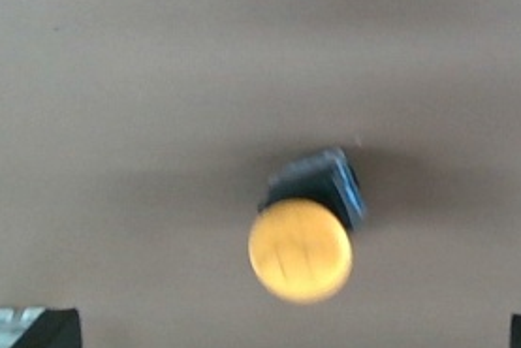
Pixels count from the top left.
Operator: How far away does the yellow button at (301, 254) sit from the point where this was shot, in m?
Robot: 0.274m
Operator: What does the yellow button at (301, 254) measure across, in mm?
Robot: 39mm
